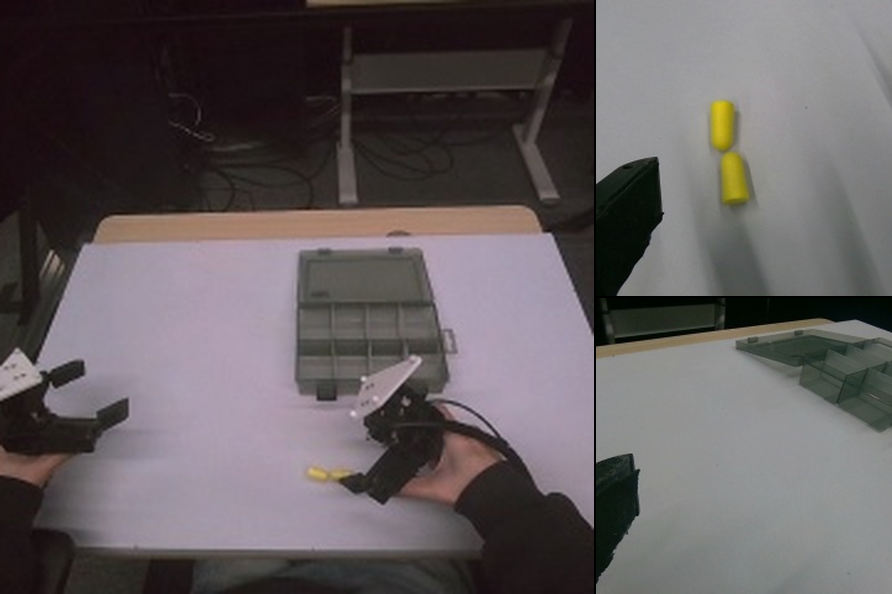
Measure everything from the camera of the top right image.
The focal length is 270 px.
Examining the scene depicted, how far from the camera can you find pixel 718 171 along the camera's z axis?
0.136m

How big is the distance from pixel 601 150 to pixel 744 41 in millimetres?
103

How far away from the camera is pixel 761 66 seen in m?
0.155

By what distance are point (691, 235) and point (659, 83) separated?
0.088 metres

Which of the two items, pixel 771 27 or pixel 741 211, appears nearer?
pixel 741 211

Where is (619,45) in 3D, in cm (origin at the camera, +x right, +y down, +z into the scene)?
(-7.9, -6.5, 17.2)

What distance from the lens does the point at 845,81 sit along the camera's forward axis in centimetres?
14.7

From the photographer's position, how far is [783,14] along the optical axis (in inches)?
6.57

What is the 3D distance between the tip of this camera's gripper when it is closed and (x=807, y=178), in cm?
2.7

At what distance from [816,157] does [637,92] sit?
10.7 cm

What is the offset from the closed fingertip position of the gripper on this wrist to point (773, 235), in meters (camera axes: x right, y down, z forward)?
(0.000, 0.034, 0.011)

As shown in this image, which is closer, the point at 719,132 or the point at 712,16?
the point at 719,132

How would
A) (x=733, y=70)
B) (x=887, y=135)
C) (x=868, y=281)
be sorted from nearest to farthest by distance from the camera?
1. (x=868, y=281)
2. (x=887, y=135)
3. (x=733, y=70)

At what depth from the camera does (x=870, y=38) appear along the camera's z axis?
15.5 cm

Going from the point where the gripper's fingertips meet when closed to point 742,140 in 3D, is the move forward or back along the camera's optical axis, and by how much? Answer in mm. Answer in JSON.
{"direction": "forward", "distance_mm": 29}

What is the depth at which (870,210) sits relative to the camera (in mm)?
122

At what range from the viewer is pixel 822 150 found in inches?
5.29

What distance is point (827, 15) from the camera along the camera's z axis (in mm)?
164

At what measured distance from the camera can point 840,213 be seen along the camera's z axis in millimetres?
123

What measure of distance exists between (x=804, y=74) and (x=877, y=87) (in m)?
0.040

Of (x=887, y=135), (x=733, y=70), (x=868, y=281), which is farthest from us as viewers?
(x=733, y=70)

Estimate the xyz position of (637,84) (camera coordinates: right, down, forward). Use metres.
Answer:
(-0.062, -0.037, 0.160)

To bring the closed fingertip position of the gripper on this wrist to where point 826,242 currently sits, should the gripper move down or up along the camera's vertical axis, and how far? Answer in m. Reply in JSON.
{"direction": "down", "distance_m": 0.036}

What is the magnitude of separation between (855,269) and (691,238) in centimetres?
7.5

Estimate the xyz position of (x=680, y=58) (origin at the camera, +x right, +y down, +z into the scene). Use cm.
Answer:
(-3.8, -5.4, 16.3)

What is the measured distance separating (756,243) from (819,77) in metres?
0.095

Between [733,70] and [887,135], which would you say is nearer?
[887,135]
